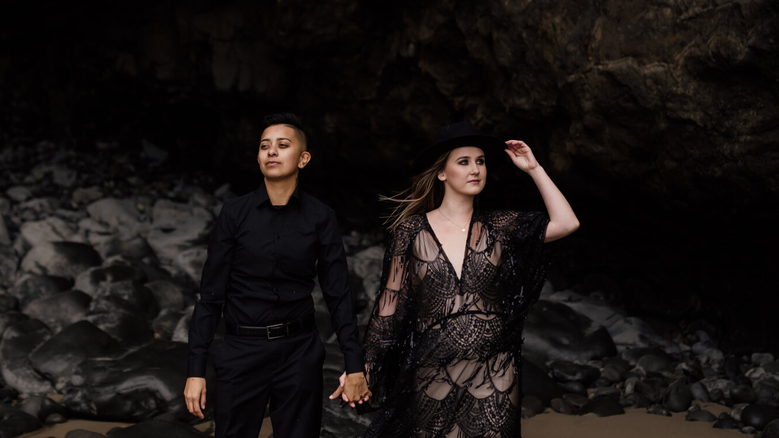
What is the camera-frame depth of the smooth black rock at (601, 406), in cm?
622.7
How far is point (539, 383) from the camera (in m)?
6.52
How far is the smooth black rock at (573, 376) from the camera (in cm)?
686.7
